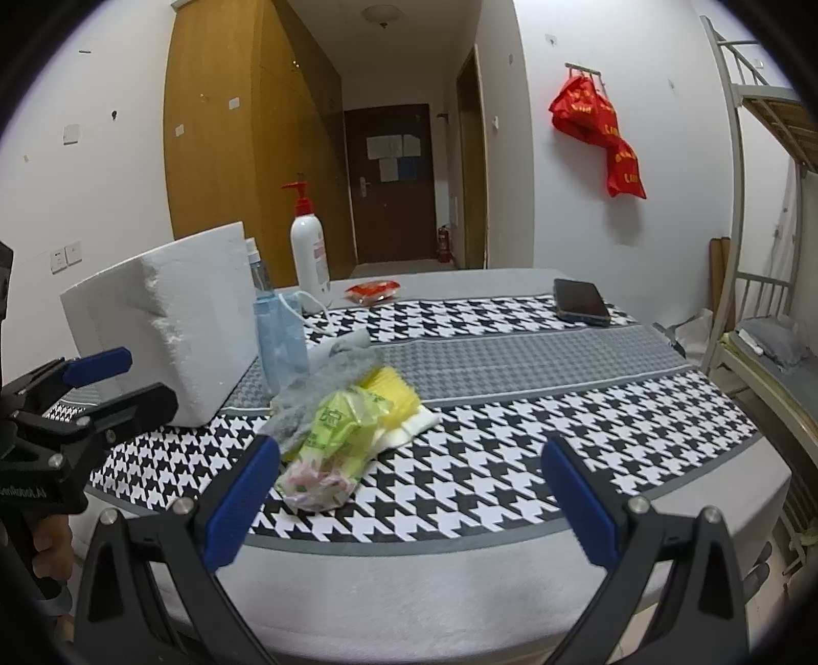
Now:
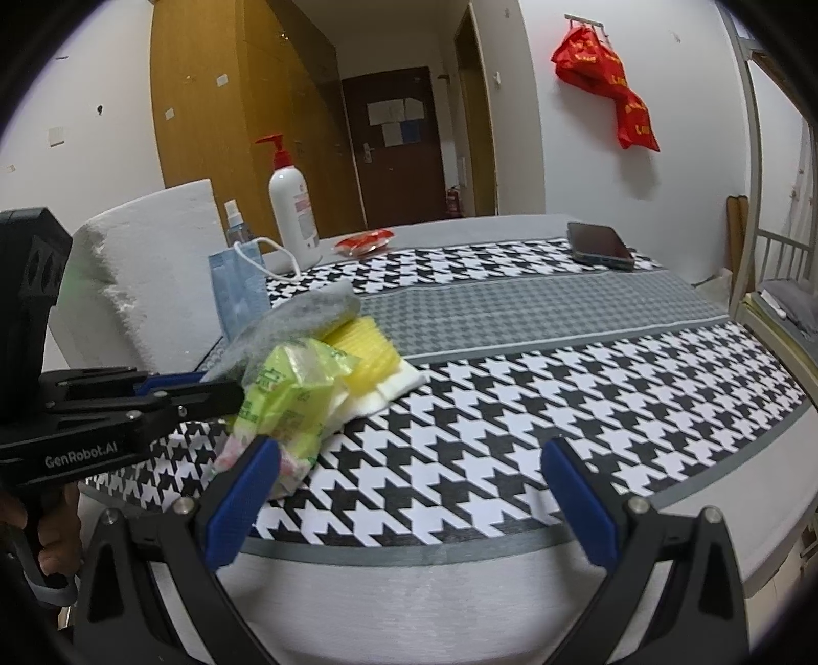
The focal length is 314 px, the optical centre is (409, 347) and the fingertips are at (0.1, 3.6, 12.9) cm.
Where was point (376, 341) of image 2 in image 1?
[400, 388]
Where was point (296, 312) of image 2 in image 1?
[337, 368]
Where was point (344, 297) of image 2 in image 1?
[373, 352]
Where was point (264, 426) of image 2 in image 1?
[328, 452]
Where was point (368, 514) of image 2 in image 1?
[404, 519]
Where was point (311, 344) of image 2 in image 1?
[360, 391]
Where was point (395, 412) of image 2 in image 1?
[417, 444]
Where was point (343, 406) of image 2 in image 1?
[380, 439]
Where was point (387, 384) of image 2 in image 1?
[409, 423]
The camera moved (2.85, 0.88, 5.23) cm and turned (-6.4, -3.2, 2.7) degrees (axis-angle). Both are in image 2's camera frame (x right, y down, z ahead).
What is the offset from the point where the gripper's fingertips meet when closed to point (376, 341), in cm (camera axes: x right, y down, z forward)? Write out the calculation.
Same point in image 1: (400, 388)
Lens distortion: small
Corrected for the turn = (400, 388) rotated by (6.4, 3.2, -2.7) degrees = (419, 353)
Parallax in x = 419 − 376 = 43 px
Pixels from centre = 419 − 409 = 10 px
Depth = (focal length × move right − pixels from centre × move ahead) / parallax = (314 × 2.85 − 10 × 5.23) / 43 = (894.9 − 52.3) / 43 = 842.6 / 43 = 19.6 cm
Right of the camera = (x − centre x) × depth / focal length = (376 − 409) × 19.6 / 314 = -2.1 cm
Down from the camera = (y − centre y) × depth / focal length = (341 − 347) × 19.6 / 314 = -0.4 cm
From the fingertips = (right, down, depth) − fingertips = (-2.1, -0.4, 19.6) − (0.1, 3.6, 12.9) = (-2.2, -4.0, 6.7) cm
Between the fingers? no
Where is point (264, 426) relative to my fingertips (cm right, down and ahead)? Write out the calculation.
Same point in image 1: (328, 452)
Lens distortion: too large to triangulate
Depth ≈ 12.0 cm
Right of the camera ≈ -6.2 cm
Down from the camera ≈ 3.3 cm
From the fingertips = (right, down, depth) − fingertips = (-6.2, 3.3, 12.0) − (0.1, 3.6, 12.9) = (-6.3, -0.3, -0.9) cm
Between the fingers? no
